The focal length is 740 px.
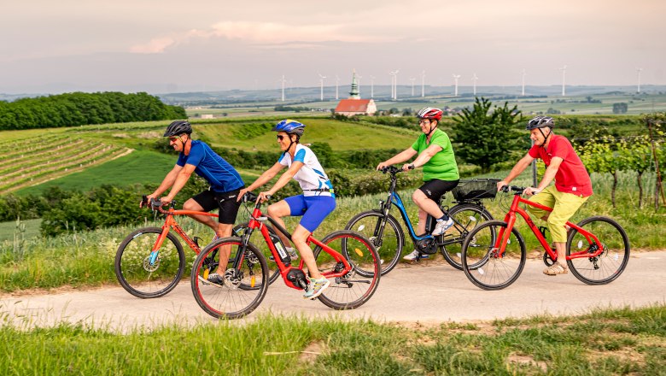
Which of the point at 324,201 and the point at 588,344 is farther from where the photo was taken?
the point at 324,201

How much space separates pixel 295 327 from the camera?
18.9 feet

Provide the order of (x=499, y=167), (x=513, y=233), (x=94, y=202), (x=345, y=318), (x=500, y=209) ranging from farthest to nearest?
(x=499, y=167), (x=94, y=202), (x=500, y=209), (x=513, y=233), (x=345, y=318)

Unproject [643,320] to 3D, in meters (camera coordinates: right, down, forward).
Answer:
(2.65, 1.13, 6.29)

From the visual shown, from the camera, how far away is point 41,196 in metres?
64.4

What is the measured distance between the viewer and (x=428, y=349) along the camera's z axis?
5.38 meters

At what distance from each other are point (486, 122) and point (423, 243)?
5353cm

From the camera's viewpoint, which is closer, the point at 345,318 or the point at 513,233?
the point at 345,318

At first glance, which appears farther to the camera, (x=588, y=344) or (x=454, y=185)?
(x=454, y=185)

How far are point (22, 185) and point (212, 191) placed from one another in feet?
256

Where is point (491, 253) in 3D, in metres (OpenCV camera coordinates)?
(1.80, 0.74, 8.41)

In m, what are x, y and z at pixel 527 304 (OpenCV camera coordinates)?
(1.99, 1.19, 7.57)

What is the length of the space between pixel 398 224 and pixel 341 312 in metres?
2.09

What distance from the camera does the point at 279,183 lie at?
22.8 feet

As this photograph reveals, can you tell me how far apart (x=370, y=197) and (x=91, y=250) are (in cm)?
1465

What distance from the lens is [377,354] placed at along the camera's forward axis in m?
5.25

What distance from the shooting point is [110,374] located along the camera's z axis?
489cm

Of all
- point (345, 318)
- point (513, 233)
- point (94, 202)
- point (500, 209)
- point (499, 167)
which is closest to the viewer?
point (345, 318)

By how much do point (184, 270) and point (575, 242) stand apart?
4671 millimetres

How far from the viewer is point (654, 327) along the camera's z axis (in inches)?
241

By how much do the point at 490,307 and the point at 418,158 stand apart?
6.34 ft

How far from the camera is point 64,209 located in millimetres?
39844

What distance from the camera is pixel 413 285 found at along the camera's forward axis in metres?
8.41
